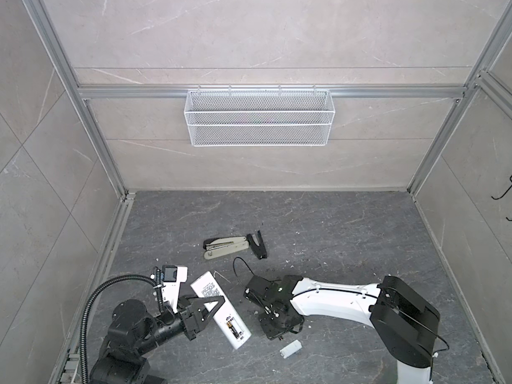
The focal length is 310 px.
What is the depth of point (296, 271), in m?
0.998
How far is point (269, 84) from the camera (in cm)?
92.4
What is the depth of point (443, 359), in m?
0.830
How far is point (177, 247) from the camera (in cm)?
105.9
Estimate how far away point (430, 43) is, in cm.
84.5
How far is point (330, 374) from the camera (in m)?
0.807
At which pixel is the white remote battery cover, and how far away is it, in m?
(292, 348), 0.846 m
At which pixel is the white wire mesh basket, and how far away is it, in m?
(210, 122), 0.898 m
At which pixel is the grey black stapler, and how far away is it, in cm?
(215, 247), 103.6 cm
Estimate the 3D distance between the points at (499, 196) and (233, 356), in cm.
85.4
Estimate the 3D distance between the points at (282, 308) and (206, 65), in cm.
70.7
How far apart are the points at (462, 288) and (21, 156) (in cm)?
134.0
